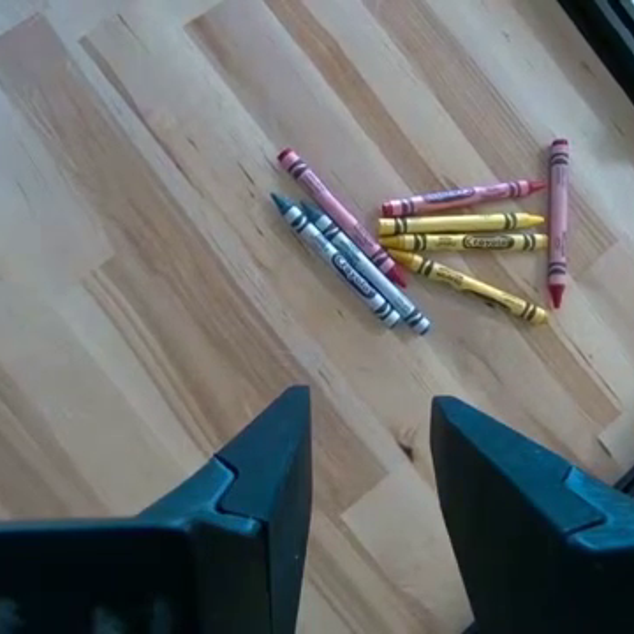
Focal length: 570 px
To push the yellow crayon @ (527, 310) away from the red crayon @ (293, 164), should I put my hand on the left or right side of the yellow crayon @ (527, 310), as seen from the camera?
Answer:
left
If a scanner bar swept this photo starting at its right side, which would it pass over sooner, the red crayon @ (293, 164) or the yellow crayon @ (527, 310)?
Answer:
the yellow crayon
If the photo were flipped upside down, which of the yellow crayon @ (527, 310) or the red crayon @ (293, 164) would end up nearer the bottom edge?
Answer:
the red crayon
